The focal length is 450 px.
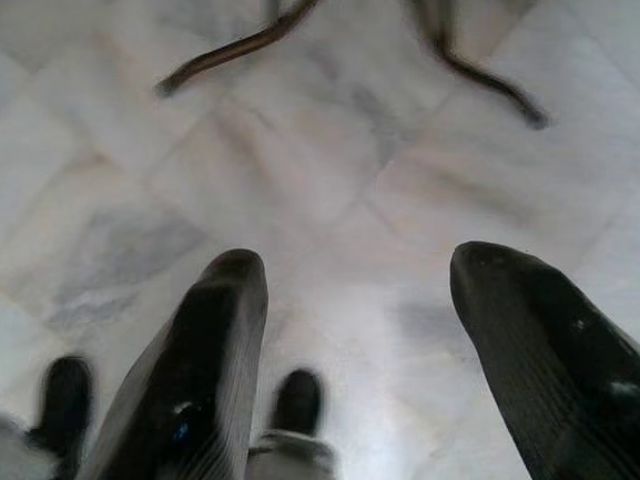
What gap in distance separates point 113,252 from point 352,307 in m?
0.373

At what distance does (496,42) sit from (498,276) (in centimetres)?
88.1

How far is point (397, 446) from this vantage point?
0.620 meters

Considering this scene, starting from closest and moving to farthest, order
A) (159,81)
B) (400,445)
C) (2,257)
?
(400,445), (2,257), (159,81)

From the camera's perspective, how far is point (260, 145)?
0.737 m

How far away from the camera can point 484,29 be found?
0.829 m

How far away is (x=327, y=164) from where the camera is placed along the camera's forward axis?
72.4 centimetres

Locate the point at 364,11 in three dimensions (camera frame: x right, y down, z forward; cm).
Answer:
(8.2, -42.4, 82.6)

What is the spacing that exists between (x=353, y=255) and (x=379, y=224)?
0.065 metres

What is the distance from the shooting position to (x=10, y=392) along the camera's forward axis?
2.081 ft

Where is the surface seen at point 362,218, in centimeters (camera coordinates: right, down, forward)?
(6.5, -3.2, 69.6)

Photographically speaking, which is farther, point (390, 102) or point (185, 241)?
point (390, 102)

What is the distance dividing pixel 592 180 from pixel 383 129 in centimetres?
38.1

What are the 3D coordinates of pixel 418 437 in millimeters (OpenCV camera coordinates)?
(135, 272, 623)

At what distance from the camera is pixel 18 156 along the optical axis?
770 millimetres

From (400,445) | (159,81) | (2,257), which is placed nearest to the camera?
(400,445)

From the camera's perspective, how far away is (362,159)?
28.68 inches

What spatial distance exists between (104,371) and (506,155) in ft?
2.376

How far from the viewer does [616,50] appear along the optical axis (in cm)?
83.4

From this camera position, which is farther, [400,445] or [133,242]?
[133,242]

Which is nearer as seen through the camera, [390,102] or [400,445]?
[400,445]

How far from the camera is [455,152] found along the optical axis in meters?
0.751

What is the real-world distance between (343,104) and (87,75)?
0.473 m
